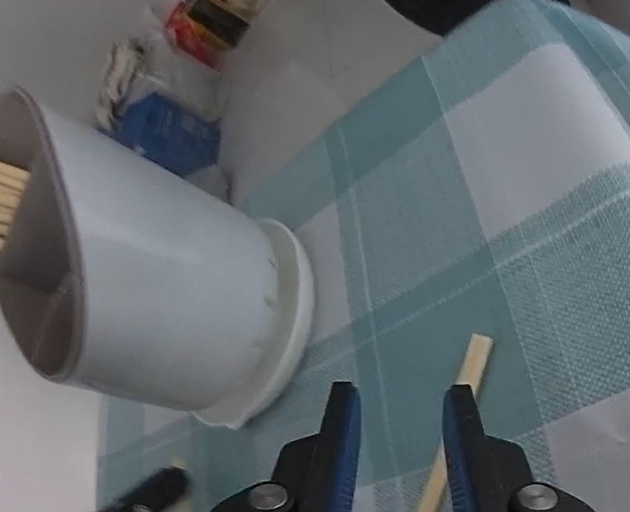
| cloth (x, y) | 592,233 |
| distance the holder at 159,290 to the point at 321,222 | 4.0 inches. |
